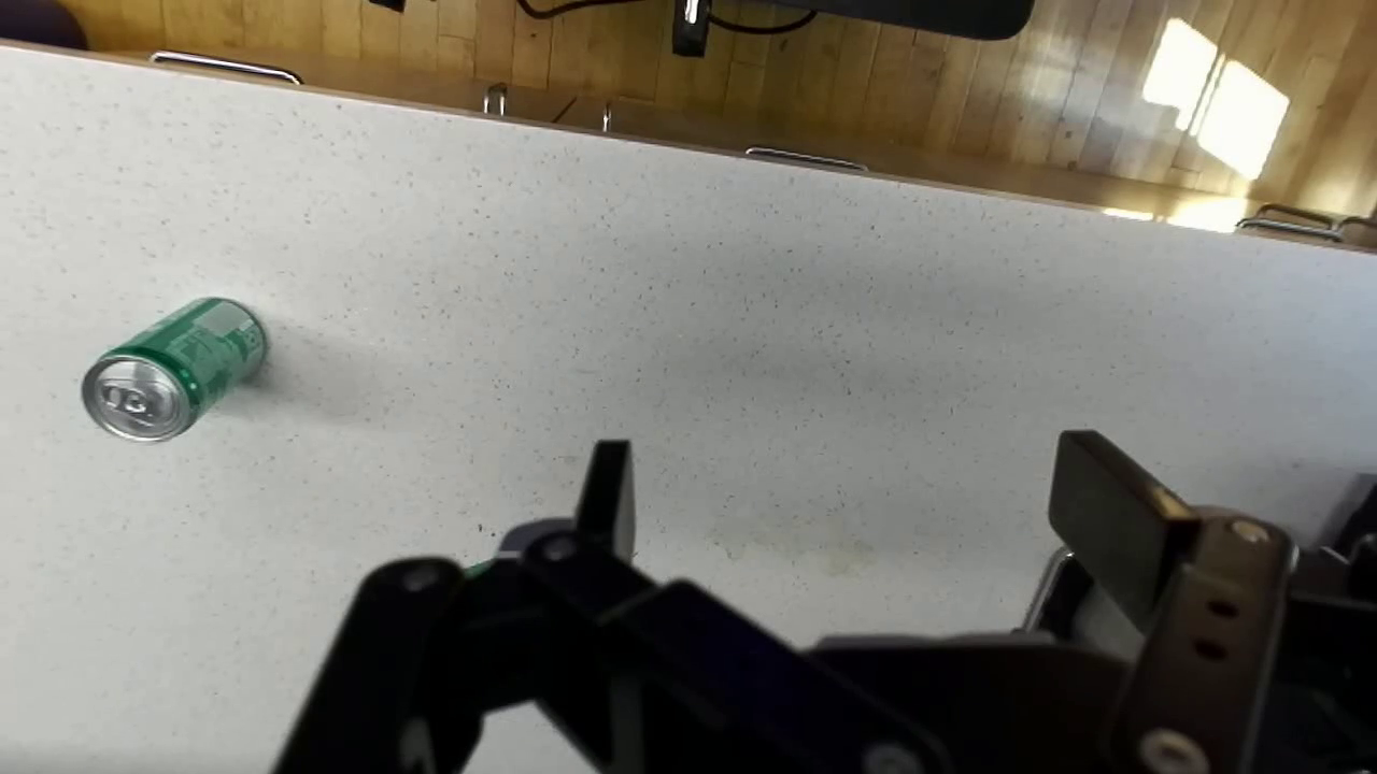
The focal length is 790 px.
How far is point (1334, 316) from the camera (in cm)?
57.7
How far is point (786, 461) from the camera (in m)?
0.595
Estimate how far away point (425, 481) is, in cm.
58.0
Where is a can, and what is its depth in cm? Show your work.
Position in the image: (178, 367)
Opposite edges: (150, 327), (203, 416)
Span in pixels = √((203 − 150)² + (416 − 327)²) = 104 px
Physical span ≈ 6.1 cm
Distance from the camera = focal length × physical span / span in pixels = 790 × 6.1 / 104 = 46.3 cm
